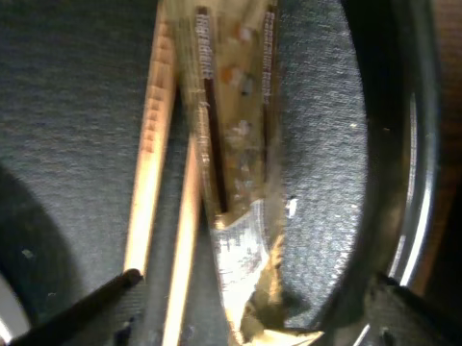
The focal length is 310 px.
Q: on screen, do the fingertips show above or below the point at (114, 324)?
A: above
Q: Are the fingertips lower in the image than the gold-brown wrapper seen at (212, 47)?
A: yes
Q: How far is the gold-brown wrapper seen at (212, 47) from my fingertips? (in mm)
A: 68
